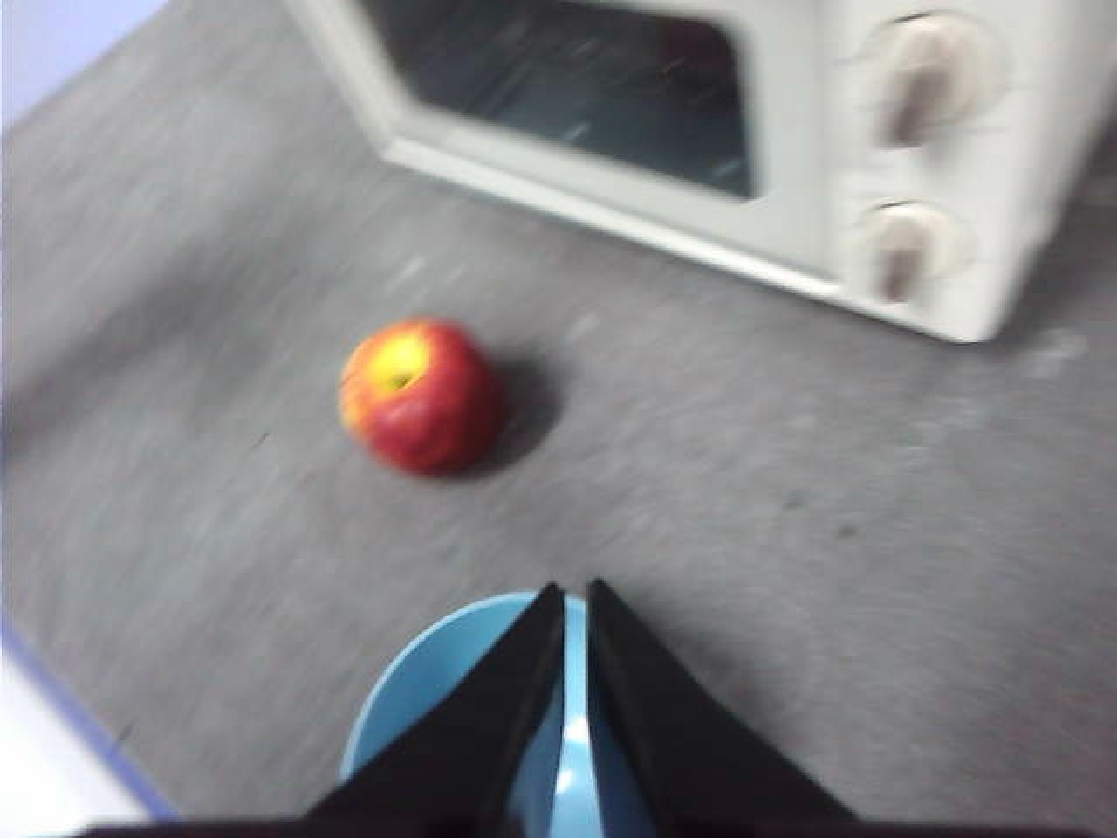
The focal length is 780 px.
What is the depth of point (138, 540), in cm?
41.3
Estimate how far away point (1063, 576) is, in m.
0.298
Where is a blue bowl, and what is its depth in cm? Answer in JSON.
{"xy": [444, 653], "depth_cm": 29.5}
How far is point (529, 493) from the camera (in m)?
0.373
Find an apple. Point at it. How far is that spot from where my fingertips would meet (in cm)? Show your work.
Where the fingertips would meet: pixel (578, 605), depth ≈ 12.3 cm
Apple: pixel (421, 400), depth ≈ 34.2 cm
Ahead = object depth - fingertip depth = 34.2 - 12.3 = 21.9 cm
Right of the fingertips ≈ -6.7 cm
Down from the fingertips ≈ -3.7 cm
Straight-line distance = √(ahead² + right² + down²) = √(21.9² + (-6.7)² + (-3.7)²) = 23.2 cm
